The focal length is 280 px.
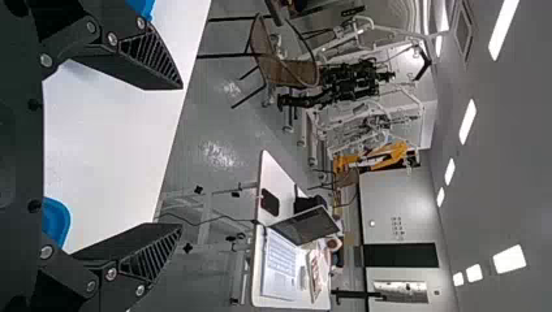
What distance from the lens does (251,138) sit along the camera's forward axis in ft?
8.998

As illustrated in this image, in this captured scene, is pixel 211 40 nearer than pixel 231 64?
Yes

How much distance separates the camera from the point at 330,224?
46.97 inches

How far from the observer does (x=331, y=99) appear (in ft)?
10.946

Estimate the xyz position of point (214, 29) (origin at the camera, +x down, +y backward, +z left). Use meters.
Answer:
(-1.056, -2.358, 0.551)

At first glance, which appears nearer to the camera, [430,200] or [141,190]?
[141,190]

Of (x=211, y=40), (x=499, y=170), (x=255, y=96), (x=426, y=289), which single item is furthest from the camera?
(x=426, y=289)

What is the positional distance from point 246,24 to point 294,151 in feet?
5.701

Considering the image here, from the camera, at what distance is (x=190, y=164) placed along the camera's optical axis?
72.62 inches

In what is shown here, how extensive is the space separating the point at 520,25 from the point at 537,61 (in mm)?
527

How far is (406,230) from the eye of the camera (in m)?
7.042

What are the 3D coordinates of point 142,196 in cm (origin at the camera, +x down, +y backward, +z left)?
(7.4, -49.5, 24.2)

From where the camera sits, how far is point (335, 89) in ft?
10.747

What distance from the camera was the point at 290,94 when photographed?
3746 millimetres

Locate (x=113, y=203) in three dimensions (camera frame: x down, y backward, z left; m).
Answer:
(0.077, -0.441, 0.261)

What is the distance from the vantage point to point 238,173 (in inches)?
95.29

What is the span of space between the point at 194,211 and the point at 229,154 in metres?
0.706

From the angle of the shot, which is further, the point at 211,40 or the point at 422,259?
the point at 422,259

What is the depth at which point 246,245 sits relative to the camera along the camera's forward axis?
115.0 cm

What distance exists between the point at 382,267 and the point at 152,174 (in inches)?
300.19

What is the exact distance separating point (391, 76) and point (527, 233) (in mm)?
2493

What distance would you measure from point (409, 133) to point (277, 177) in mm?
5690

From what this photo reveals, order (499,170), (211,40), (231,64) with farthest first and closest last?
(499,170), (231,64), (211,40)
